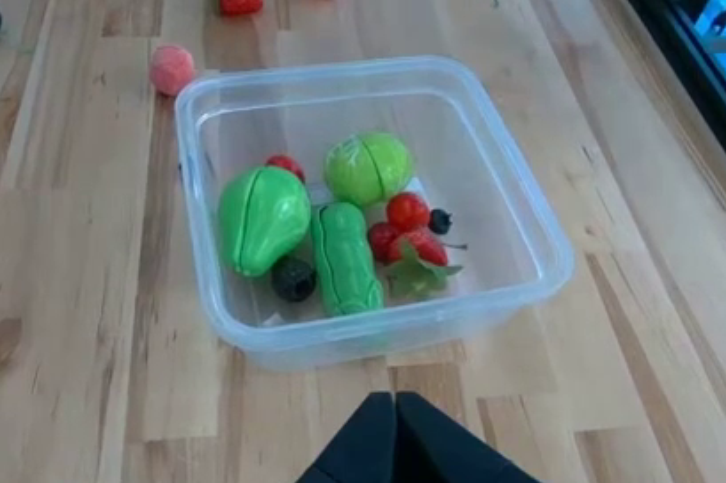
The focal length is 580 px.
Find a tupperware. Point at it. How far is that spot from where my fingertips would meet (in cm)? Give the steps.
Where the fingertips would meet: pixel (399, 417), depth ≈ 10.9 cm
Tupperware: pixel (542, 263), depth ≈ 27.6 cm
Ahead = object depth − fingertip depth = 27.6 − 10.9 = 16.7 cm
Right of the fingertips ≈ 8.5 cm
Down from the fingertips ≈ -4.5 cm
Total distance = √(ahead² + right² + down²) = √(16.7² + 8.5² + (-4.5)²) = 19.3 cm
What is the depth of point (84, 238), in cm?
33.3
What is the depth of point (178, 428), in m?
0.281
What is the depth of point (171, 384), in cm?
29.3
